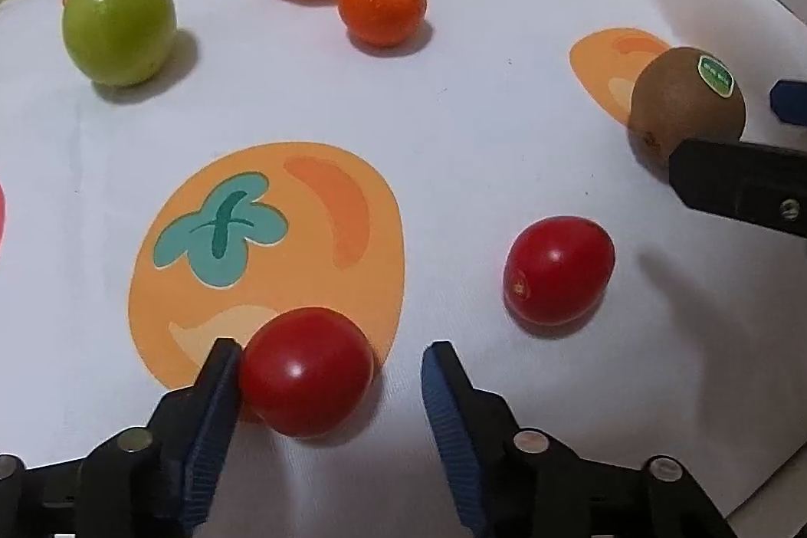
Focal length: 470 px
Q1. Give your best guess for how wide the red tomato @ (306, 372) is.
Options: 3.1 cm | 1.6 cm
A1. 3.1 cm

Q2. depth check: the mandarin @ (382, 2) vs the red tomato @ (306, 372), which is farther
Options: the mandarin | the red tomato
A2. the mandarin

Q3. Give me the depth of the green apple @ (118, 25).
Options: 16.3 cm | 4.3 cm | 8.4 cm | 31.5 cm
A3. 16.3 cm

Q4. Distance from the green apple @ (118, 25) to the mandarin @ (382, 2)?
Options: 10.8 cm | 6.5 cm | 4.0 cm
A4. 10.8 cm

